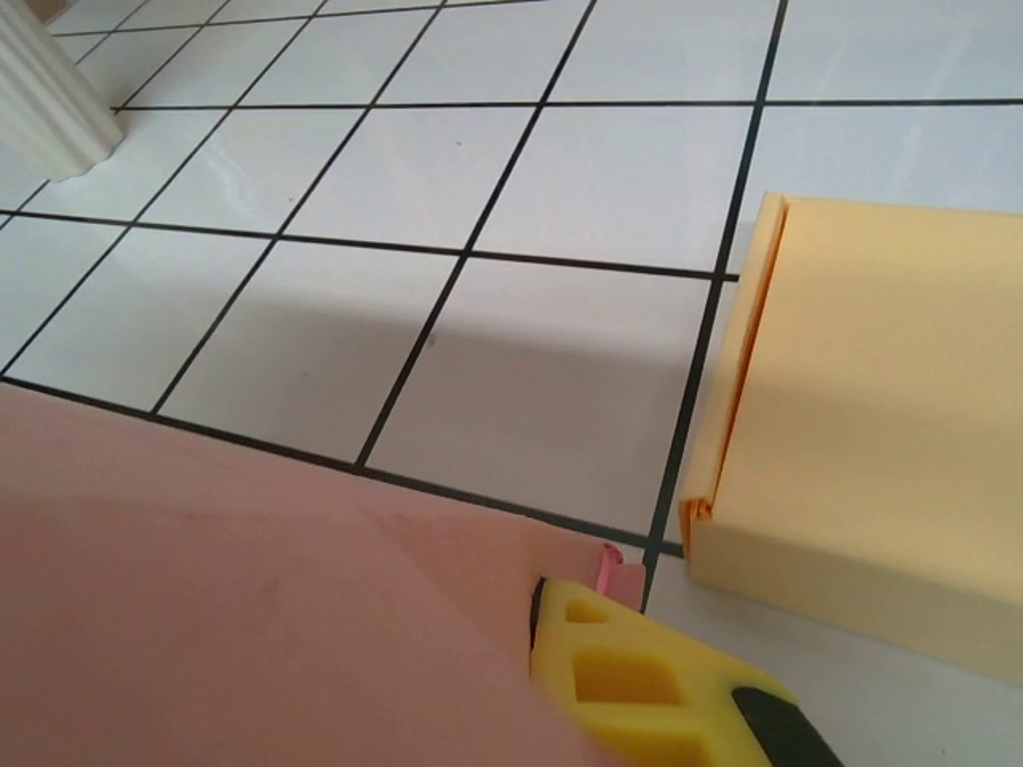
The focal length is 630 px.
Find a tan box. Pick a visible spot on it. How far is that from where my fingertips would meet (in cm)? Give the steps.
Where the fingertips would meet: at (525, 623), depth ≈ 9.3 cm
Tan box: at (854, 480), depth ≈ 13.0 cm
Ahead = object depth - fingertip depth = 13.0 - 9.3 = 3.7 cm
Right of the fingertips ≈ 6.9 cm
Down from the fingertips ≈ -1.6 cm
Straight-line distance = √(ahead² + right² + down²) = √(3.7² + 6.9² + (-1.6)²) = 8.0 cm
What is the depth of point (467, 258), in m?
0.26
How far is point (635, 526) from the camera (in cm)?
17.9
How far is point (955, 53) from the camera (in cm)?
25.5
